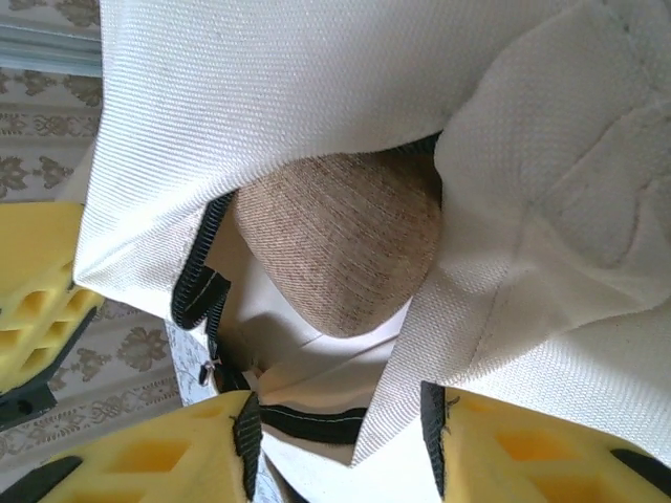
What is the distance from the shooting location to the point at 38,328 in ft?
0.430

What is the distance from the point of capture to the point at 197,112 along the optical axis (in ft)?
0.306

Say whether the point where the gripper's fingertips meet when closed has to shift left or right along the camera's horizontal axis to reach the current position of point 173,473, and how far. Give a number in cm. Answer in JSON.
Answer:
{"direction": "left", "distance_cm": 2.5}

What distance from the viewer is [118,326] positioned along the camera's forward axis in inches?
23.99

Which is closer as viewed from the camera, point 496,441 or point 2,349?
point 496,441

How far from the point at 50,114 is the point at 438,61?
704 millimetres

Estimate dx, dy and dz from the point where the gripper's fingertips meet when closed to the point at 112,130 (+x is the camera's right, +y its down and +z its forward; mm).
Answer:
(-58, -66, 9)

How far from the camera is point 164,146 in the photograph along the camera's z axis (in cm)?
9.7

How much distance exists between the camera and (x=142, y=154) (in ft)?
0.326

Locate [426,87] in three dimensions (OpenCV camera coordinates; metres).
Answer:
(0.018, -0.034, 0.085)

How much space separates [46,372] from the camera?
0.493ft

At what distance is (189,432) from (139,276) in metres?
0.063

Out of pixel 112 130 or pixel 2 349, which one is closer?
pixel 112 130

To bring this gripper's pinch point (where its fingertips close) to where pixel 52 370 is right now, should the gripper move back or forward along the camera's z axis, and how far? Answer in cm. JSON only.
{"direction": "forward", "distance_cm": 5.9}

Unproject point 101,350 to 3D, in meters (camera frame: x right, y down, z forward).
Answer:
(-0.345, 0.144, 0.590)

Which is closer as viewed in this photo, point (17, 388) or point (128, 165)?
point (128, 165)

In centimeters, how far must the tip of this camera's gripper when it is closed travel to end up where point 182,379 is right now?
52.1

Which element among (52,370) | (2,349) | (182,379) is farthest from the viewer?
(182,379)

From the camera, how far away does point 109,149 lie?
10.3cm

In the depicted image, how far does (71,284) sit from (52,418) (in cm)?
54.7

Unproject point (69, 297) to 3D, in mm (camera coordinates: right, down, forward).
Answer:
(-90, 15, 136)

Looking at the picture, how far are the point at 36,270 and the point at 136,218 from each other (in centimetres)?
3.8

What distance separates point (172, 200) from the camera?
0.328ft

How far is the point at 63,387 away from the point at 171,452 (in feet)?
2.013

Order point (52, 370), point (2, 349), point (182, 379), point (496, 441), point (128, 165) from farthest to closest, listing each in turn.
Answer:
point (182, 379)
point (52, 370)
point (2, 349)
point (128, 165)
point (496, 441)

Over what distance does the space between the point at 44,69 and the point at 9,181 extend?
17.6 centimetres

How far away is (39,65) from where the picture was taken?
0.589 meters
